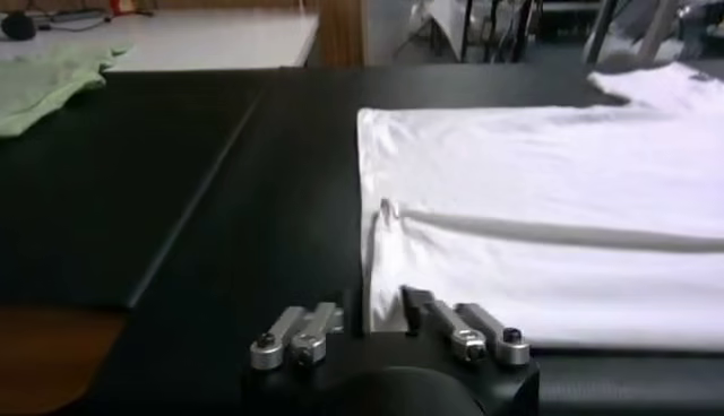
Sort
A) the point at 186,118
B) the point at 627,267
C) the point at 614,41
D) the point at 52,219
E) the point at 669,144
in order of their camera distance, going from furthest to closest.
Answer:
the point at 614,41, the point at 186,118, the point at 669,144, the point at 52,219, the point at 627,267

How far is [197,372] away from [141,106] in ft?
1.52

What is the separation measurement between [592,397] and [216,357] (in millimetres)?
229

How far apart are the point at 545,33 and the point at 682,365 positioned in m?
4.14

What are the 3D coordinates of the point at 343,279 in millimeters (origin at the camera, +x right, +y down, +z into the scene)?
(-15, 54, 286)

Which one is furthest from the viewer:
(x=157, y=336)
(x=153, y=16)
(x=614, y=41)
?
(x=614, y=41)

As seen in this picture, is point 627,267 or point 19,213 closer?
point 627,267

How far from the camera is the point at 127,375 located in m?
0.23

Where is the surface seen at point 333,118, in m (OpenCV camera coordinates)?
(-0.040, -0.122, 0.498)

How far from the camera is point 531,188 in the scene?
1.191 feet

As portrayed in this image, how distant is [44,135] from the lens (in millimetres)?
491

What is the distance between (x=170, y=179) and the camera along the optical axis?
1.313 feet

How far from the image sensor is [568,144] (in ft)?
1.39

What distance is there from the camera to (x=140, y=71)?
67.5 cm

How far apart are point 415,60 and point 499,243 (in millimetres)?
3176

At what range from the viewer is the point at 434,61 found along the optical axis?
3128mm

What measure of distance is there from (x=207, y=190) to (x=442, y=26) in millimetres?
3055

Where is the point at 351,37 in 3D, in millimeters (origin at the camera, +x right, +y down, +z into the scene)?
(-33, -497, 1073)

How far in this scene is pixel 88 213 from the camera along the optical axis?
360 millimetres

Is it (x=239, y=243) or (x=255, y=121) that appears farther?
(x=255, y=121)

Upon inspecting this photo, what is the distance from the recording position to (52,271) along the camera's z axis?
0.30 metres

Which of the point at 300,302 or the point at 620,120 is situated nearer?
the point at 300,302

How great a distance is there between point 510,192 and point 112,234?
372mm
